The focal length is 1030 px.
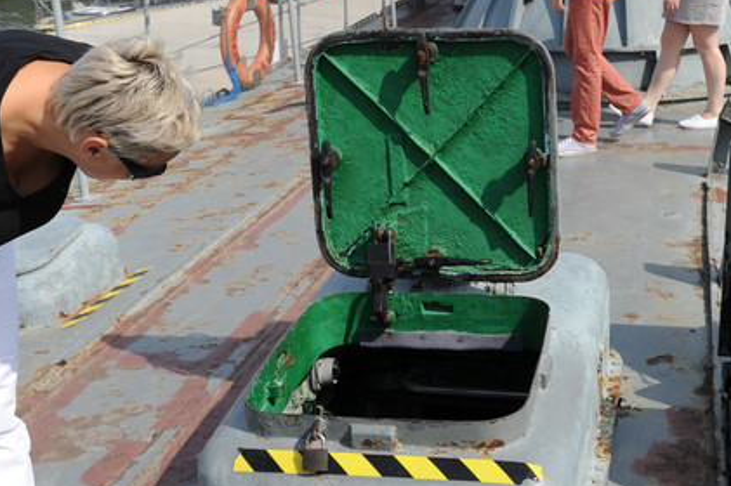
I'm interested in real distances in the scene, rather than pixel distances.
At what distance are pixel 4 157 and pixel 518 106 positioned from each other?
63.9 inches

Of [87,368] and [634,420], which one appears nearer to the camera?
[634,420]

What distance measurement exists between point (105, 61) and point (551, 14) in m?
6.30

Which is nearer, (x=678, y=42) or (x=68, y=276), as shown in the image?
(x=68, y=276)

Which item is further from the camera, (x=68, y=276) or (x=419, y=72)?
(x=68, y=276)

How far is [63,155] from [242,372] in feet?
6.67

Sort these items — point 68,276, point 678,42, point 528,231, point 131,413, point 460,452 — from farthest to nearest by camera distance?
point 678,42 > point 68,276 > point 131,413 > point 528,231 > point 460,452

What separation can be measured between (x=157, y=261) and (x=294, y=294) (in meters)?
0.93

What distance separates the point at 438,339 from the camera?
12.0 ft

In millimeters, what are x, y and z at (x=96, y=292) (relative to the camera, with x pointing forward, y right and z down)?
(5100, -1262, 226)

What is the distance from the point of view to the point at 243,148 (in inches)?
303

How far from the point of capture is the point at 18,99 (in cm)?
231

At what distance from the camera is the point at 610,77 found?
677cm

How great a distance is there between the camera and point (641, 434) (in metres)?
3.62

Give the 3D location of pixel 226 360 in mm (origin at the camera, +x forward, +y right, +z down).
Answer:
(4407, -564, 479)

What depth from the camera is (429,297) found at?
11.8ft

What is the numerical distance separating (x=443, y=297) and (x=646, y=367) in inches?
40.7

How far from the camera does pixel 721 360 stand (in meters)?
4.03

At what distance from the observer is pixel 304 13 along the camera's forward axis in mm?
29908

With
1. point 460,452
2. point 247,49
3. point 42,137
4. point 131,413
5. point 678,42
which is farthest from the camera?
point 247,49

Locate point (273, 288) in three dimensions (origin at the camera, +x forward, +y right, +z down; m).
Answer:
(5.09, -0.43, 0.22)

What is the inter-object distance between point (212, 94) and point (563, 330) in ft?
22.7

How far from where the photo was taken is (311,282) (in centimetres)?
514
